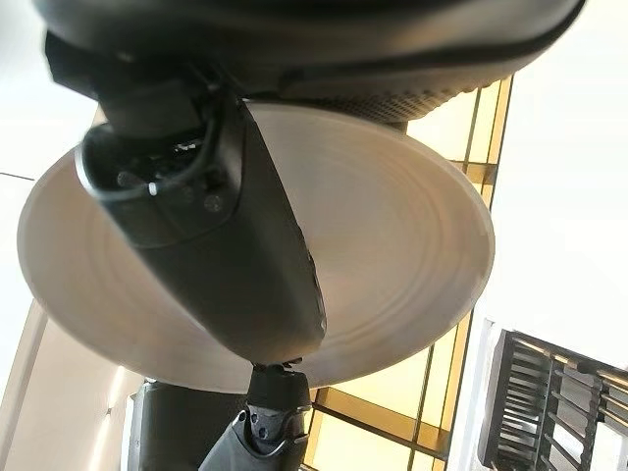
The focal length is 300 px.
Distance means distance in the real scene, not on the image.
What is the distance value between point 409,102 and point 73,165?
10.2 centimetres

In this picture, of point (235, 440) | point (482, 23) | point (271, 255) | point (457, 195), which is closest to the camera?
point (482, 23)

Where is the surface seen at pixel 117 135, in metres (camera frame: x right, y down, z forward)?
(-0.040, -0.023, 0.061)

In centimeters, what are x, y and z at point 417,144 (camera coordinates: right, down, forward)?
(3.3, -3.2, 9.3)

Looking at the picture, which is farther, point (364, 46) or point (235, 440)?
point (235, 440)

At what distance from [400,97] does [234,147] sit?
0.118 feet

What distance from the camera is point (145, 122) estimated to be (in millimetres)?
56

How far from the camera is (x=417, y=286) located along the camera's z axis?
0.547 ft

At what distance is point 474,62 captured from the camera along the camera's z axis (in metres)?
0.053

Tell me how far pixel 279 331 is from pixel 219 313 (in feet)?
0.056

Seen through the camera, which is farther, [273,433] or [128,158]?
[273,433]

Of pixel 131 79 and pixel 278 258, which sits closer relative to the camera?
pixel 131 79

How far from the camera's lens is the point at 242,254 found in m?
0.062

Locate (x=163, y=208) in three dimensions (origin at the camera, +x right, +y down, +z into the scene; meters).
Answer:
(-0.030, -0.007, 0.059)

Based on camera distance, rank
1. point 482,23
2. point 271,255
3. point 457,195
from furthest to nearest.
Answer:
1. point 457,195
2. point 271,255
3. point 482,23

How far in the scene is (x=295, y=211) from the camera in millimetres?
135

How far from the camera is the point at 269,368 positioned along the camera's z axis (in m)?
0.142

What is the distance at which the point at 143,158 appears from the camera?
62 millimetres

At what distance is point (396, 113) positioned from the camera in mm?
72

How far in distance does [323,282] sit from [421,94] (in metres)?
0.118

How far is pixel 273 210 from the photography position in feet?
0.221

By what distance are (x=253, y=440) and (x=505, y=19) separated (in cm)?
19.2
